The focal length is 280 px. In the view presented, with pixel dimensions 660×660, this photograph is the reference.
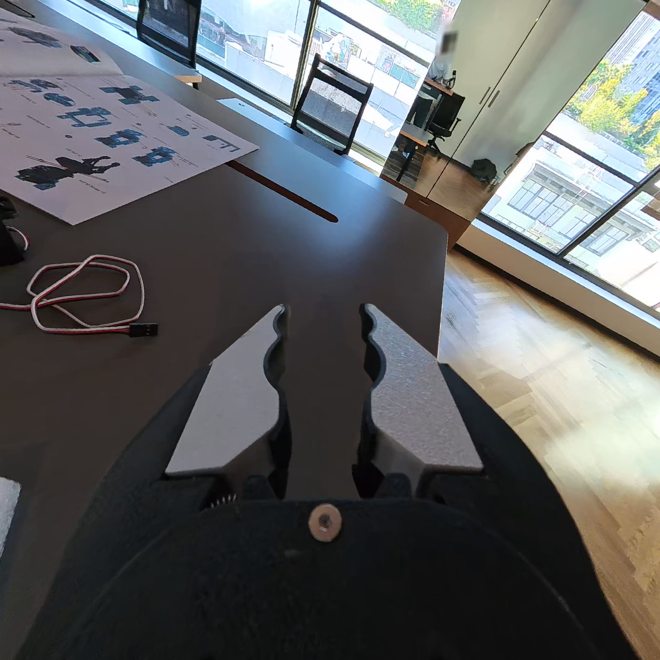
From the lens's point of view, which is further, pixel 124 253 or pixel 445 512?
pixel 124 253

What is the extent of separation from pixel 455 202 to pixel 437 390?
288.2cm

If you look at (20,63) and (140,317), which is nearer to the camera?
(140,317)

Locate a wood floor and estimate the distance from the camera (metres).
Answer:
(535, 393), 2.012 metres

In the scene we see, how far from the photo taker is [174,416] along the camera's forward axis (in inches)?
2.96

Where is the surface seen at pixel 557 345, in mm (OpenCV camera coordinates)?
(2111, 145, 2575)

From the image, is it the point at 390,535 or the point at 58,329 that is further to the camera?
the point at 58,329

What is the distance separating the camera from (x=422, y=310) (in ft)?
0.948

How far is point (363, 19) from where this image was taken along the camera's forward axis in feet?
7.924

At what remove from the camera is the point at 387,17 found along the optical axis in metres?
2.362

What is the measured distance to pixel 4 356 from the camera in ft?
0.447

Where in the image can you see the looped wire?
(85,296)

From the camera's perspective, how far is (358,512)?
2.03 inches

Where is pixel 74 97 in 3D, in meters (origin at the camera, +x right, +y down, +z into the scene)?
(-0.278, -0.253, 0.302)

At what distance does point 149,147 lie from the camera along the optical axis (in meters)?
0.297

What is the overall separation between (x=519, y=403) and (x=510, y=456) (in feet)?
7.378

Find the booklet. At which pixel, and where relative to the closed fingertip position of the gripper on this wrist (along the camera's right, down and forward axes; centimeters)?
[89, 135], offset (-23.5, -17.8, 12.0)

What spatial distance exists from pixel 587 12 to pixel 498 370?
231.6cm

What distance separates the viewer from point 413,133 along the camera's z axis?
225.9 cm

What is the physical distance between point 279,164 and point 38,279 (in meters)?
0.320
